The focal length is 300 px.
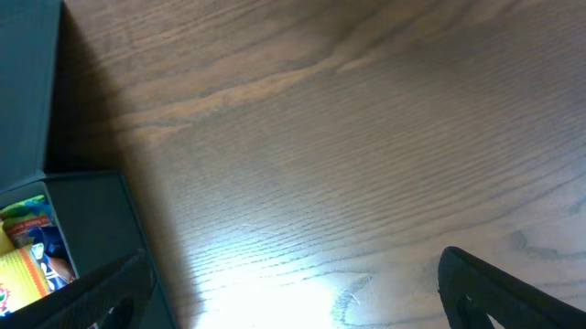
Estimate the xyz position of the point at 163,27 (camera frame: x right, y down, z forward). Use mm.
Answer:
(-116, -124, 269)

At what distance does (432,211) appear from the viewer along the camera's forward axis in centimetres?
26.0

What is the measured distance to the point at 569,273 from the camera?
0.832 feet

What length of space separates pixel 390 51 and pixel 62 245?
0.985 ft

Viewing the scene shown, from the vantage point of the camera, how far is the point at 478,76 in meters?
0.252

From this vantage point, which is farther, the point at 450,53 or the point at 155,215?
the point at 155,215

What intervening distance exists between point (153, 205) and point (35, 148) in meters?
0.100

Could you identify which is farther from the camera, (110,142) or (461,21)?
(110,142)

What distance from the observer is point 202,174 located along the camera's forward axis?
27.3 centimetres

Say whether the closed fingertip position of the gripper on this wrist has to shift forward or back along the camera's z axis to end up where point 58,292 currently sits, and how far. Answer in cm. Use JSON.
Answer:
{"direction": "back", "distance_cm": 3.0}

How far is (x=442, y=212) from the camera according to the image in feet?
0.850

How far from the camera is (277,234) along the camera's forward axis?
27.0cm

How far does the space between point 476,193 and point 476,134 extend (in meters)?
0.051

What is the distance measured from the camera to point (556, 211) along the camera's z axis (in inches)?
9.92

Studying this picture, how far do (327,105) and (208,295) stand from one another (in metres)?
0.207

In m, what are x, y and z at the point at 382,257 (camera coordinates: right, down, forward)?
(0.082, 0.084, 0.264)

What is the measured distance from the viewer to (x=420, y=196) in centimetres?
26.0

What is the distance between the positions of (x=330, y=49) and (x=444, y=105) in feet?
0.362

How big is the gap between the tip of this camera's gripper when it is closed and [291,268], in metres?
0.186

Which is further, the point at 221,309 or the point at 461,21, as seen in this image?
the point at 221,309

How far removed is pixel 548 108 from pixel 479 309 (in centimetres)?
25.3

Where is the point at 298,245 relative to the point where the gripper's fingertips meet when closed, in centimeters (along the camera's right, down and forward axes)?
(0.7, 4.0, 17.4)

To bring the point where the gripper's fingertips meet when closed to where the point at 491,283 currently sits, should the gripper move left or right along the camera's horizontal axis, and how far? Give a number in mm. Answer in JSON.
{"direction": "right", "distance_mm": 48}

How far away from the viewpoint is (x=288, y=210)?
0.268m

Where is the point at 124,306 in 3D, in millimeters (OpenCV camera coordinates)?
(-46, 40, 82)
